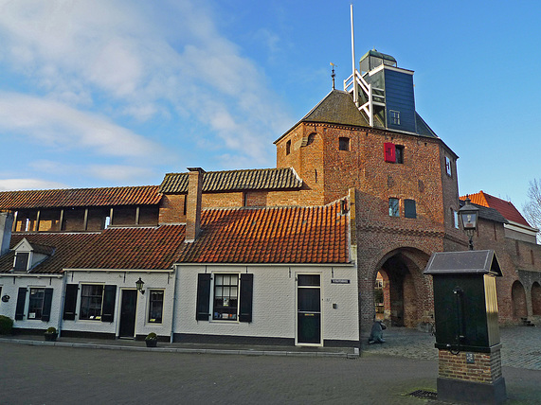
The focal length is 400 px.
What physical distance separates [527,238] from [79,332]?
121ft

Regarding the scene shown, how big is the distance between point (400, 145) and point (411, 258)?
665 cm

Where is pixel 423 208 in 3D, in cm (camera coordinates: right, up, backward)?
(875, -35, -2318)

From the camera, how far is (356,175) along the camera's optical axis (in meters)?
22.6

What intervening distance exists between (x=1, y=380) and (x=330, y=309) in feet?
35.3

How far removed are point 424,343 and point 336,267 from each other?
5730mm

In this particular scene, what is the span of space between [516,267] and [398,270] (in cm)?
1335

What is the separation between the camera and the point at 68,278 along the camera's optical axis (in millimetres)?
18568

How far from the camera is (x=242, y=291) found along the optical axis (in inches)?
654

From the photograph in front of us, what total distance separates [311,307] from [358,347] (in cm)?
230

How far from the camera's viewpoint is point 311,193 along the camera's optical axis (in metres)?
22.2

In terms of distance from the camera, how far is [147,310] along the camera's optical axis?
17417mm

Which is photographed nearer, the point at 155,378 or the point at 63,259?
the point at 155,378

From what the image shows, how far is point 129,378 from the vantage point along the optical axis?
10.1 metres

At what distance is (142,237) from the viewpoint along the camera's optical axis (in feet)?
67.0

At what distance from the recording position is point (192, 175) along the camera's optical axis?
1947cm

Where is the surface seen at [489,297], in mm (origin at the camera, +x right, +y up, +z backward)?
(4597, -2000, -8561)

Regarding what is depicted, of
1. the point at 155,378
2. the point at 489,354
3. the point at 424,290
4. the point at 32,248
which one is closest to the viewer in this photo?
the point at 489,354

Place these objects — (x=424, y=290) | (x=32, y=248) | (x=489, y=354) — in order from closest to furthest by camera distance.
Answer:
(x=489, y=354) → (x=32, y=248) → (x=424, y=290)

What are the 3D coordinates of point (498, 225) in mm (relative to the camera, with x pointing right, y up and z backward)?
(17949, -1823, -32048)

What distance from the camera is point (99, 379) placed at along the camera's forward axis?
9845 millimetres

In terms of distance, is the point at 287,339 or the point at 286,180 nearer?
the point at 287,339

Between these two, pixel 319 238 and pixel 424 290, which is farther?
pixel 424 290
